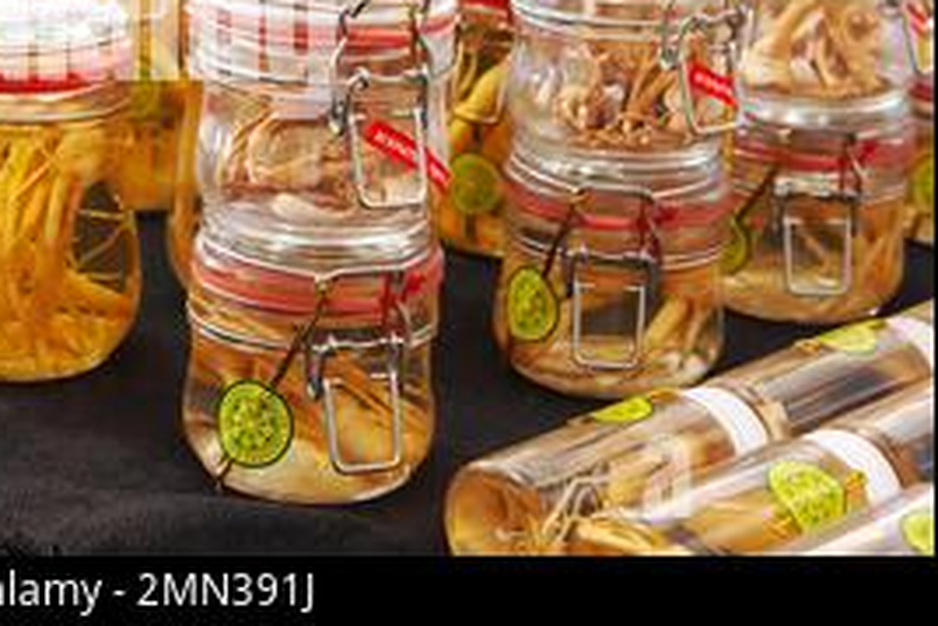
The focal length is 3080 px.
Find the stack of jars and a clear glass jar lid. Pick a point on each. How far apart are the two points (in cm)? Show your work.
Stack of jars: at (316, 215), depth ≈ 94.4 cm
Clear glass jar lid: at (316, 278), depth ≈ 93.4 cm
Difference across the image ≈ 1.9 cm
Depth difference = 94.4 − 93.4 = 1.0 cm
Distance = √(difference across the image² + depth difference²) = √(1.9² + 1.0²) = 2.1 cm
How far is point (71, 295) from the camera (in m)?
1.026
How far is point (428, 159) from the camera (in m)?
0.959
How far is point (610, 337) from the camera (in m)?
1.016
